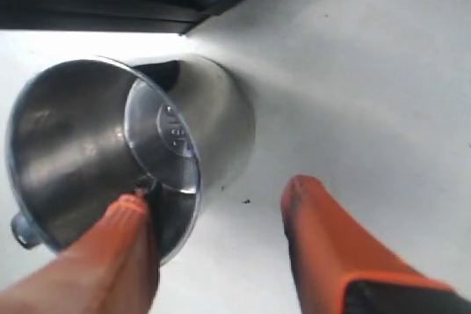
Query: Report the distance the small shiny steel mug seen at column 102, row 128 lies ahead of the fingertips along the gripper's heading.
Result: 8.7 centimeters.
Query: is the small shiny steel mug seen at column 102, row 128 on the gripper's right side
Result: No.
